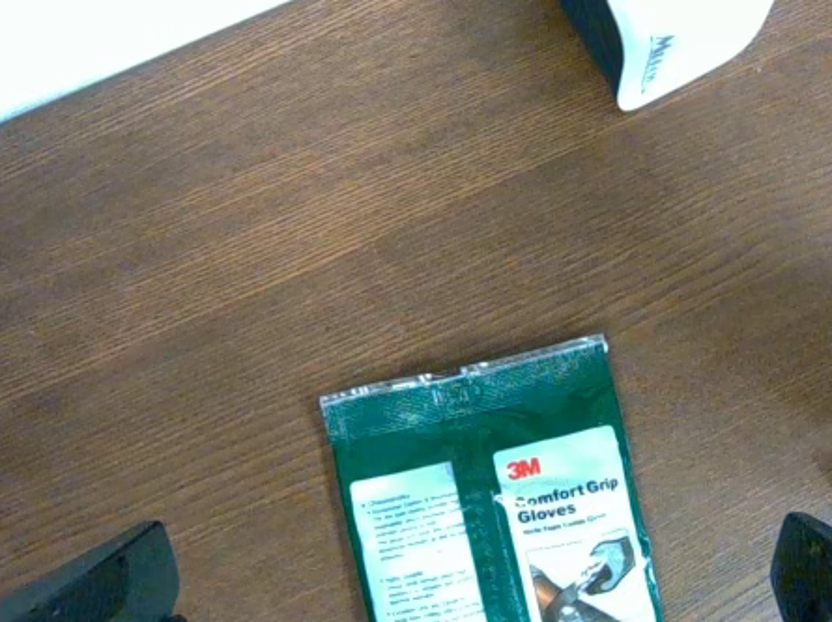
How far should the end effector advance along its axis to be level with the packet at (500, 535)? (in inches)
Roughly 5.7 in.
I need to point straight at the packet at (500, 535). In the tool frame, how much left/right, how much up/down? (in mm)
10 mm to the right, 136 mm down.
